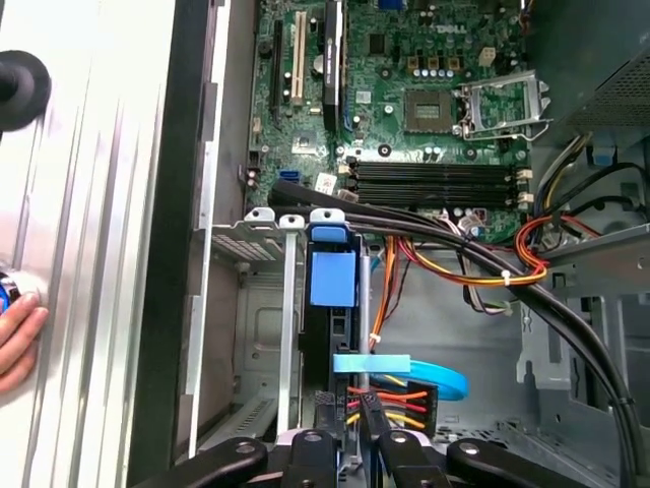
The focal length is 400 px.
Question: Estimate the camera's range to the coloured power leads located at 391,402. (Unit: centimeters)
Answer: 19.1 centimeters

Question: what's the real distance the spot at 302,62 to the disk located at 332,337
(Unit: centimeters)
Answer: 26.2 centimeters

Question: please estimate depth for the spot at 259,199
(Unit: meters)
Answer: 0.347 meters

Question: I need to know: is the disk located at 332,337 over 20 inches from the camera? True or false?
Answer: False

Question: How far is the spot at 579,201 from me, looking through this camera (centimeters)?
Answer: 35.0 centimeters

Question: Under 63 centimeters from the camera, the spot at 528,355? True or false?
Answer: True

